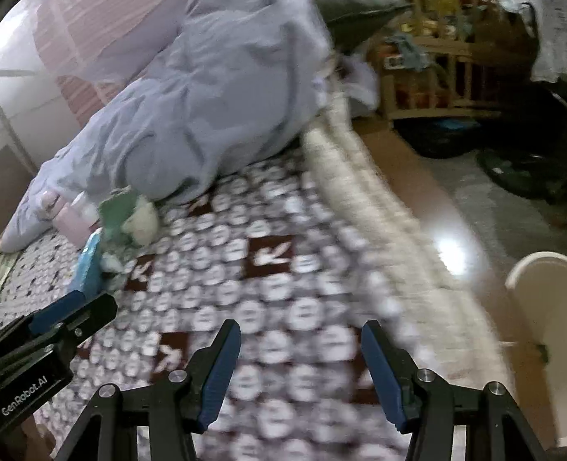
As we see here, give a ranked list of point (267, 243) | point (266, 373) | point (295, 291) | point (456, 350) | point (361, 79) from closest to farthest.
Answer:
1. point (456, 350)
2. point (266, 373)
3. point (295, 291)
4. point (267, 243)
5. point (361, 79)

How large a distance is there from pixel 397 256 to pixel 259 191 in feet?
0.609

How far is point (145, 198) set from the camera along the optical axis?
0.367 m

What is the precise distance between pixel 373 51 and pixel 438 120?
40.3 centimetres

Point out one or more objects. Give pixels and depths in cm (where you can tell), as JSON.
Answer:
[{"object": "wooden crib", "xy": [431, 72], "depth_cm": 69.2}, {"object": "white bin", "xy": [563, 348]}]

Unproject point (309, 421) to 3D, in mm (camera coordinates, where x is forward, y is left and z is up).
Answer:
(124, -15, -116)

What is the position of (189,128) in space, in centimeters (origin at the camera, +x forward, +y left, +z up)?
(29.1, 11.9, 13.2)

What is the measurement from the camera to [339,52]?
1.183 ft

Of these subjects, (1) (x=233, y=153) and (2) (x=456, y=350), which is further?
(1) (x=233, y=153)

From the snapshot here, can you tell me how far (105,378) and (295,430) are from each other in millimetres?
239

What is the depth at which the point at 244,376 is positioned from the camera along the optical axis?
0.167 metres

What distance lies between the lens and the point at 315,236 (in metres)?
0.229

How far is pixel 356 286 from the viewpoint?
0.173 metres

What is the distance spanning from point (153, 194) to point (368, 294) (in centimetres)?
34.7

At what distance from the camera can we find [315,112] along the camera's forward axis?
0.269m

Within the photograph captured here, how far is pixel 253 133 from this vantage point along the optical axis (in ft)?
0.931

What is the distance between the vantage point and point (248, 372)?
0.169 meters

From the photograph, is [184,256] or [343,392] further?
[184,256]
